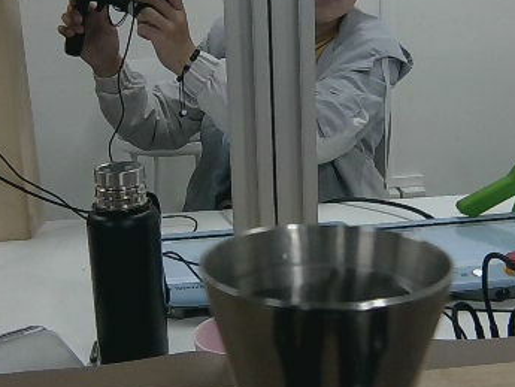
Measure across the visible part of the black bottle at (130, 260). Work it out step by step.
Physical size ≈ 6.7 cm
Edges: (92, 263), (162, 259)
Apparent size = √((162 - 92)² + (263 - 259)²) = 70 px
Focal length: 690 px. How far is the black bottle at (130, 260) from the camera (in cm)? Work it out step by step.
Distance = focal length × physical size / apparent size = 690 × 6.7 / 70 = 66.0 cm
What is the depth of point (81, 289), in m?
0.942
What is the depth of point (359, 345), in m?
0.143
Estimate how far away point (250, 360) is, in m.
0.152
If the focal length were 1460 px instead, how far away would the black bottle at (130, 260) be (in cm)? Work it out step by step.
Distance = focal length × physical size / apparent size = 1460 × 6.7 / 70 = 139.7 cm
